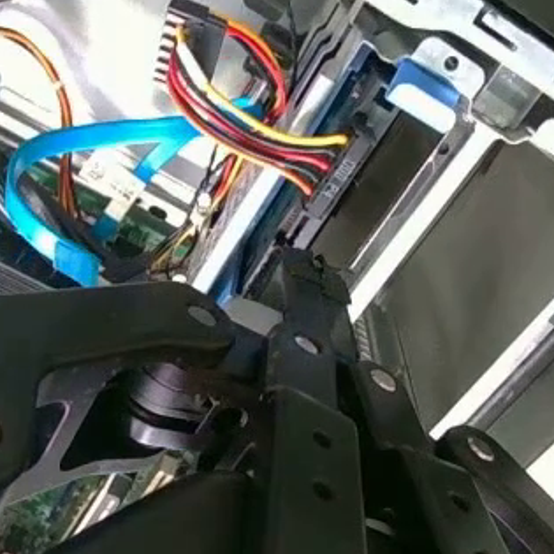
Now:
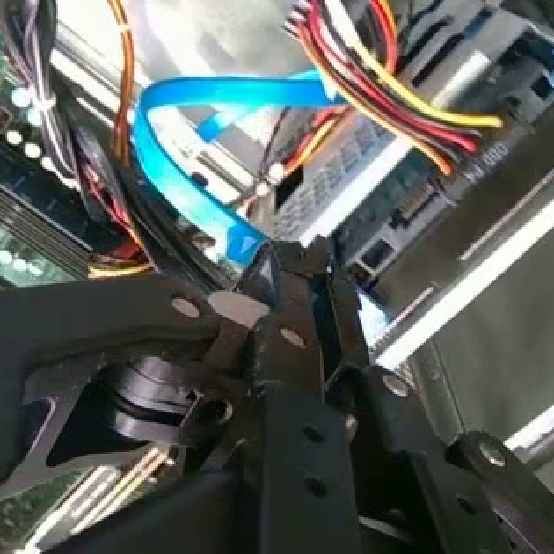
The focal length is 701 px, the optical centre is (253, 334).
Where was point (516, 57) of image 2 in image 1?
[363, 72]
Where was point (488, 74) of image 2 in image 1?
[340, 93]
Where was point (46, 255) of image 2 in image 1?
hidden
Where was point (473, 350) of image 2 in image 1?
[429, 343]
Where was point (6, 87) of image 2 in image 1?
out of view
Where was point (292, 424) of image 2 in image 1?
on the gripper
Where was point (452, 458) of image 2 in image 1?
on the gripper
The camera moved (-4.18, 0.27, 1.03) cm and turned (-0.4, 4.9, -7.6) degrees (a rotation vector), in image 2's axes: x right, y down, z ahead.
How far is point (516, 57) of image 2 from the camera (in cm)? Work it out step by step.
Match in image 1: (363, 72)
Lens distortion: small
With the camera's turn undone = (363, 72) rotated by (0.4, -4.9, 7.6) degrees = (336, 82)
Disparity in x = 336 - 516 = -180 px
Pixels from centre = 336 - 253 = 83 px
Depth = (focal length * move right - pixels from centre * move ahead) / disparity = (701 * (-4.18) - 83 * 1.03) / (-180) = (-2930.18 - 85.49) / (-180) = -3015.67 / (-180) = 16.8 cm
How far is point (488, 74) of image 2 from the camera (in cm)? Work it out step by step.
Match in image 1: (340, 93)
Lens distortion: small
With the camera's turn undone = (340, 93) rotated by (0.4, -4.9, 7.6) degrees = (311, 99)
Disparity in x = 311 - 488 = -177 px
Pixels from centre = 311 - 253 = 58 px
Depth = (focal length * move right - pixels from centre * move ahead) / disparity = (701 * (-4.18) - 58 * 1.03) / (-177) = (-2930.18 - 59.74) / (-177) = -2989.92 / (-177) = 16.9 cm
